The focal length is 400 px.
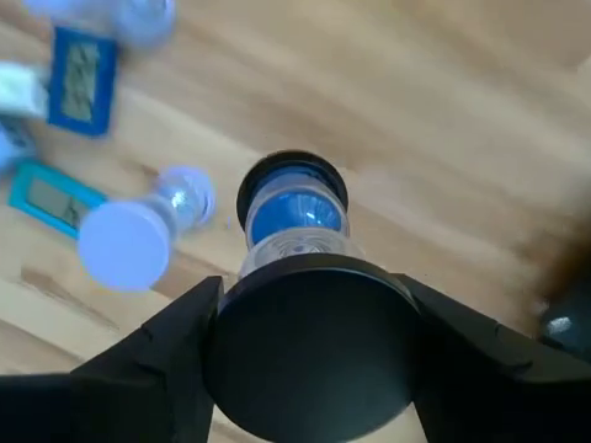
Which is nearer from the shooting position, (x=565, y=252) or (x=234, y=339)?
(x=234, y=339)

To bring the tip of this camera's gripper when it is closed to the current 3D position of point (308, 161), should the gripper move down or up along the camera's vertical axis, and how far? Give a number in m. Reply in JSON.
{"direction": "up", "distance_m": 0.043}

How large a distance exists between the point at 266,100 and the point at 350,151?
64 mm

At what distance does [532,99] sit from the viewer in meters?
0.251

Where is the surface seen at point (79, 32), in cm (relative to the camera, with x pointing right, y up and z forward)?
(-13.4, 11.7, 23.7)

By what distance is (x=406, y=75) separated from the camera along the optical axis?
249 mm

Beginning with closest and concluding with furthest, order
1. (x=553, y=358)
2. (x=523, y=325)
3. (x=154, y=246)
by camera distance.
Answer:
1. (x=553, y=358)
2. (x=154, y=246)
3. (x=523, y=325)

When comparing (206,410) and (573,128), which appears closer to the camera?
(206,410)

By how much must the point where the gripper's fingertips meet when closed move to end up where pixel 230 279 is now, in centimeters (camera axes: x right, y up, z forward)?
(-5.3, -2.5, 18.6)

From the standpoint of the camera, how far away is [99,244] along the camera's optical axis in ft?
0.598

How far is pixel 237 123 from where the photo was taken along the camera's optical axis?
261 mm

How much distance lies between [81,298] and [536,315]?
1.127 feet

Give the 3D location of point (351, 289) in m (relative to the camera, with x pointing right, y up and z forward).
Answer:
(0.010, -0.013, 0.076)

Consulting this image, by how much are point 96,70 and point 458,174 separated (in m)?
0.242

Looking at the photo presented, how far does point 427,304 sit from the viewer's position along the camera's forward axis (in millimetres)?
87

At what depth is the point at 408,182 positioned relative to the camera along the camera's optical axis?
269 mm

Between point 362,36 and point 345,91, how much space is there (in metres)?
0.033

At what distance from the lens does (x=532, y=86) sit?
0.249m

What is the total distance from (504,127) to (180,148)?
210mm

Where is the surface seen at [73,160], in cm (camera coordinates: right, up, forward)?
(-15.7, 4.3, 27.2)

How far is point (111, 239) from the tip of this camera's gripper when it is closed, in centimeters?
11.6

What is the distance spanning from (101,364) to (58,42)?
25.2cm

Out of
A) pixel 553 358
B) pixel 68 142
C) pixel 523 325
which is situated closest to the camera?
pixel 553 358

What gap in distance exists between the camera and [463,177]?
0.267 meters

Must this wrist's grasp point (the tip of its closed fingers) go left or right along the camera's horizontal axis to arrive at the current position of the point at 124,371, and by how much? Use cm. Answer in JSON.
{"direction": "left", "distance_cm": 3.0}

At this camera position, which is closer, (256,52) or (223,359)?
(223,359)

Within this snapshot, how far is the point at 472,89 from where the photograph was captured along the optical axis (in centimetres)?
25.1
